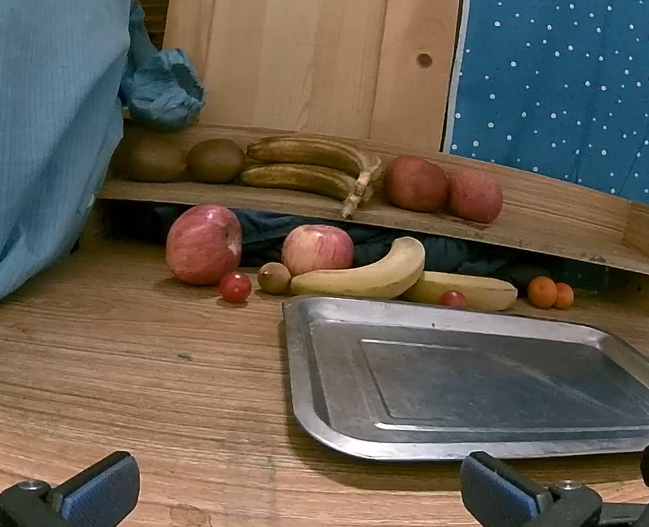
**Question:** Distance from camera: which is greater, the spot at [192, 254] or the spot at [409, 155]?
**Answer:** The spot at [409, 155].

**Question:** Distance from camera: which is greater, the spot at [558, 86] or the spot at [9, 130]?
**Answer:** The spot at [558, 86].

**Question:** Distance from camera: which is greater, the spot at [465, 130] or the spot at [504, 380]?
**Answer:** The spot at [465, 130].

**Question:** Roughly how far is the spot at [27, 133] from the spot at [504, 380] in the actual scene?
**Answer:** 37.3 centimeters.

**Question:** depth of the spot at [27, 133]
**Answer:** 30.7 centimeters.

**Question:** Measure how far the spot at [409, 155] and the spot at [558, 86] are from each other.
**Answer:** 24.5 centimeters.

